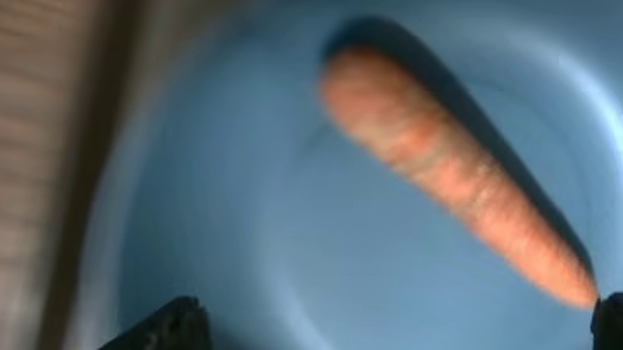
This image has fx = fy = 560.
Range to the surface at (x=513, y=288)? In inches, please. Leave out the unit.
8
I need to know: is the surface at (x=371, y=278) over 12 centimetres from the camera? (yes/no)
yes
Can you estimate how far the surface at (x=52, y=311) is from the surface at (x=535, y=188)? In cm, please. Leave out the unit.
17
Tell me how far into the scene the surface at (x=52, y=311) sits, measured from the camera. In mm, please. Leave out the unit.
201
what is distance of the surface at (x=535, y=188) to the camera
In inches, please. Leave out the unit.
8
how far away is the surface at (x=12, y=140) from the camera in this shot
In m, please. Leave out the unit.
0.19
